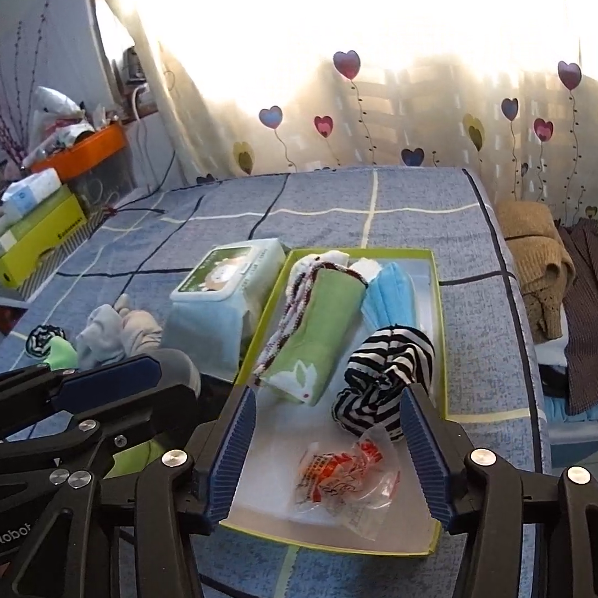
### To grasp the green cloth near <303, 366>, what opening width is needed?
Approximately 39 millimetres

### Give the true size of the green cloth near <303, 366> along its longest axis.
Approximately 105 millimetres

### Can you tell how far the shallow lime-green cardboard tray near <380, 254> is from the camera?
Approximately 347 millimetres

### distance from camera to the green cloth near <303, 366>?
Approximately 251 millimetres

